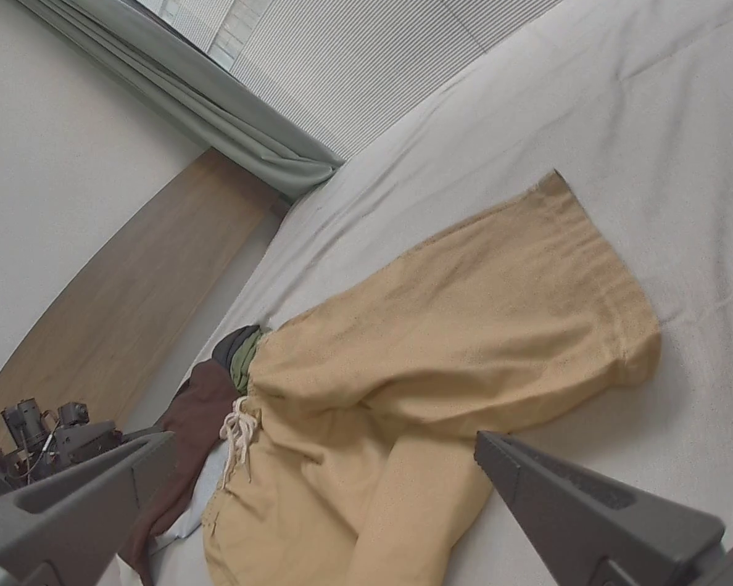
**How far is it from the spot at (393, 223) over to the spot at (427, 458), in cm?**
Around 38.4 cm

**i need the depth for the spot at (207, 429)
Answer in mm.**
Around 446 mm

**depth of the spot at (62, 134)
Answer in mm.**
Around 813 mm

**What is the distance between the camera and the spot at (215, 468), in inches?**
Around 15.5 in

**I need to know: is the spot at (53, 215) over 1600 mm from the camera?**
No

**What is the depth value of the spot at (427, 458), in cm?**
Around 18.4 cm

